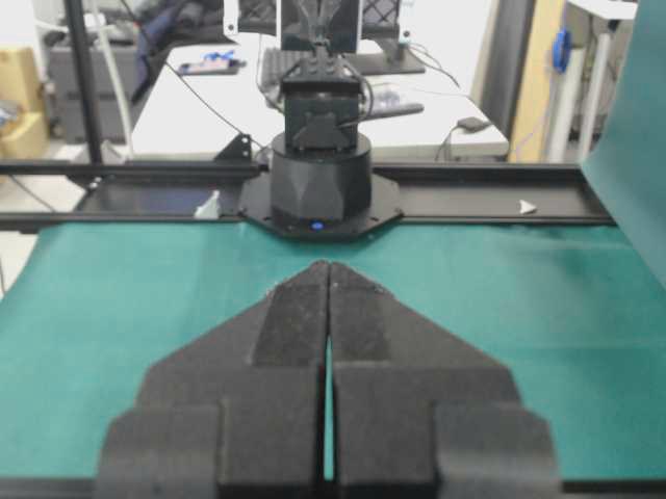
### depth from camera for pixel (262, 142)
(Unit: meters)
It's about 1.095 m away.

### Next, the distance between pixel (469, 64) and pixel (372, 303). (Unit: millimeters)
My estimate is 2444 mm.

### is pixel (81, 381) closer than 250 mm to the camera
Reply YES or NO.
NO

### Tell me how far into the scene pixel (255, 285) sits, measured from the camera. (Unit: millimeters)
Approximately 717 mm.

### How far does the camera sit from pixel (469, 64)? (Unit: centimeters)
Approximately 241.0 cm.

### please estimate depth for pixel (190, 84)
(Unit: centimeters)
140.1 cm from the camera.

